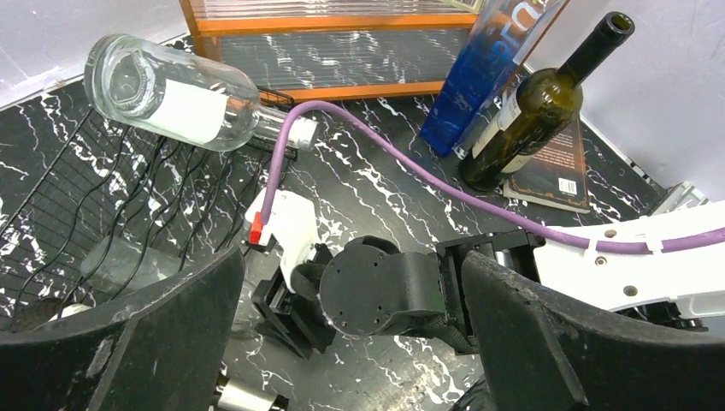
Which direction should a lid resting on the labelled bottle at (164, 90) be shifted in the image to cover the dark wine bottle at (539, 109) instead, right or left?
Right.
Measuring horizontal pixel position from the image's left edge, is the dark wine bottle at (539, 109) farther from that edge than the labelled bottle at (164, 90)?
Yes.
